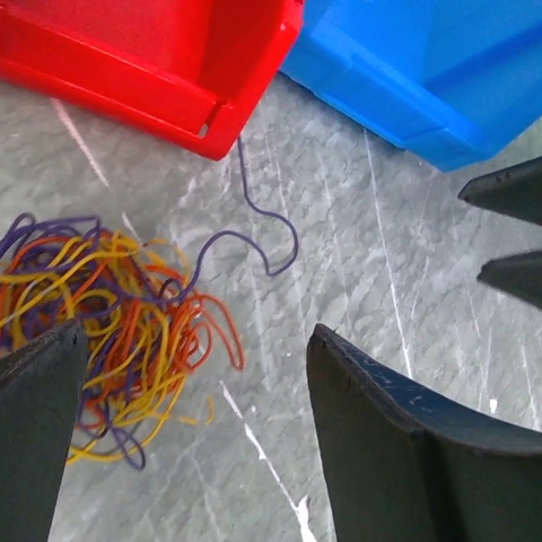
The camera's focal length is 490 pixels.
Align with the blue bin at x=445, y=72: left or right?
Right.

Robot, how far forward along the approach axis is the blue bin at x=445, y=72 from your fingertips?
23.3 cm.

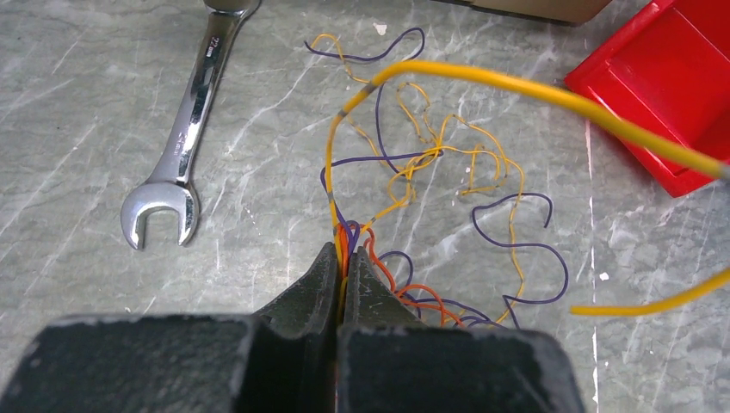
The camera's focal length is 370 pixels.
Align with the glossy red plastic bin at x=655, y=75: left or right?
Right.

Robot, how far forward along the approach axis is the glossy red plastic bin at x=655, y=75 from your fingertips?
21.4 cm.

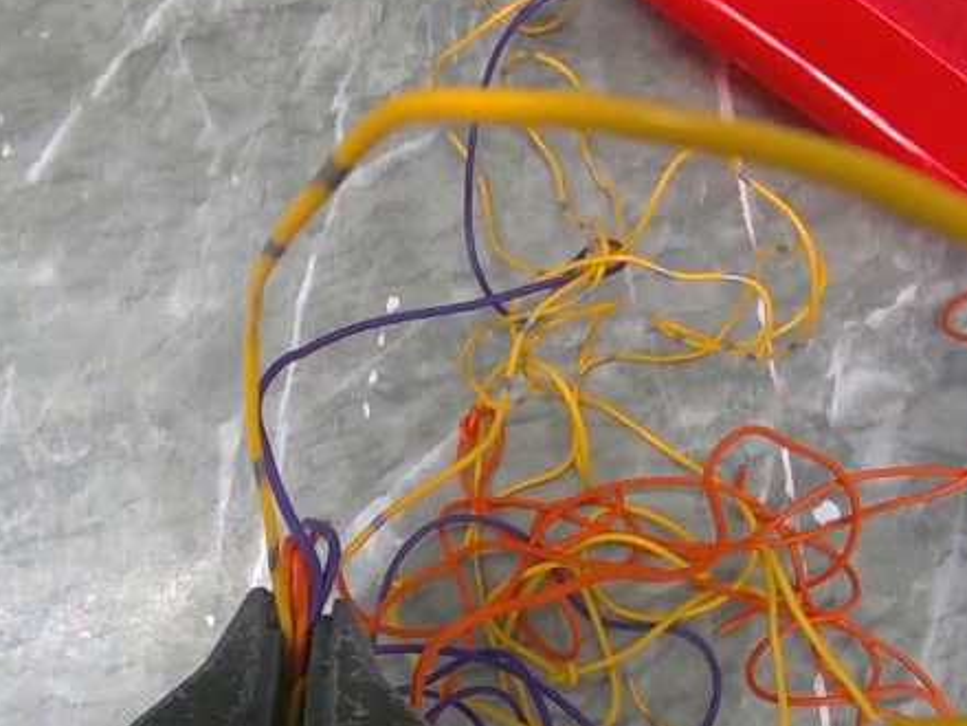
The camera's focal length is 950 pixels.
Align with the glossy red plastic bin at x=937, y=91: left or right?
Right.

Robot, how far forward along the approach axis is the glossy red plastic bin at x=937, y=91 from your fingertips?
13.7 cm.

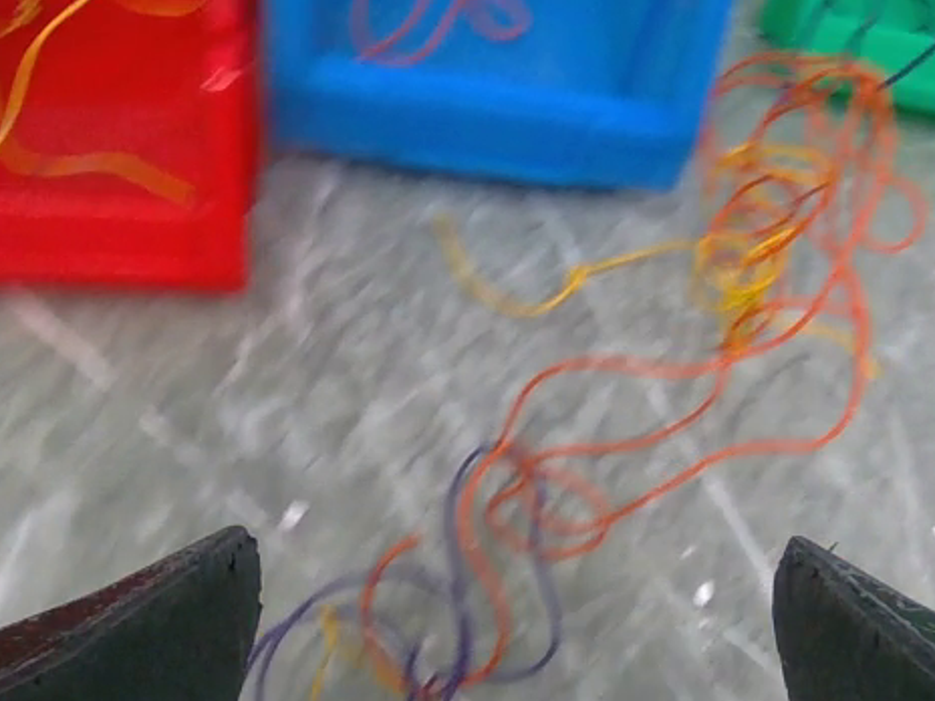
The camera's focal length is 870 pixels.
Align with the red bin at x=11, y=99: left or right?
Left.

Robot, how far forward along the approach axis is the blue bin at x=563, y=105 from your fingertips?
20.9 cm.

